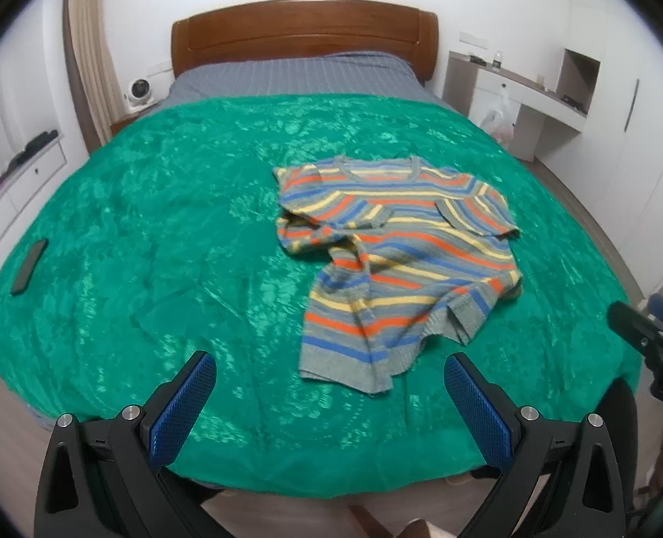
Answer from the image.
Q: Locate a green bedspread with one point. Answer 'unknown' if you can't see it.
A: 155,247
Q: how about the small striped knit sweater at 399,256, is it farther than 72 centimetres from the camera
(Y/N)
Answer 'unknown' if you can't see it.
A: N.
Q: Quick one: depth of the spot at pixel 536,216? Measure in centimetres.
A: 40.7 centimetres.
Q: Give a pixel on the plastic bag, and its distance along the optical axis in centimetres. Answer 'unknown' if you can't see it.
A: 501,119, 129.5 centimetres
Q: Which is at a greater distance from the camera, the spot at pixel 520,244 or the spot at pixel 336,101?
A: The spot at pixel 336,101.
